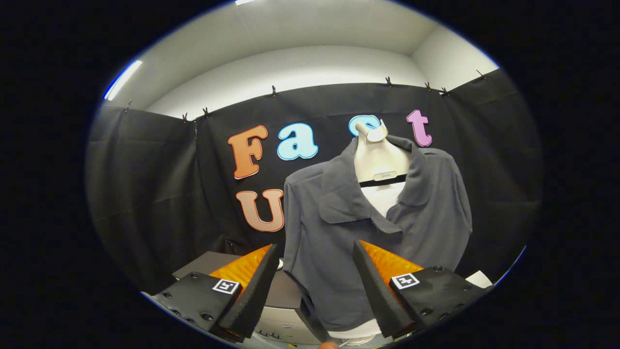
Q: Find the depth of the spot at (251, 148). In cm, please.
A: 98.0
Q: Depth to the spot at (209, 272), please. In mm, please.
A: 431
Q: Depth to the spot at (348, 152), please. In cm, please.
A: 29.8
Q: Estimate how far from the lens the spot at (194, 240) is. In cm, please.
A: 79.8
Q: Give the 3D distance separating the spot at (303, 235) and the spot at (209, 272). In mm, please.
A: 520
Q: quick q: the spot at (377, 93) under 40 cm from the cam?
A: No
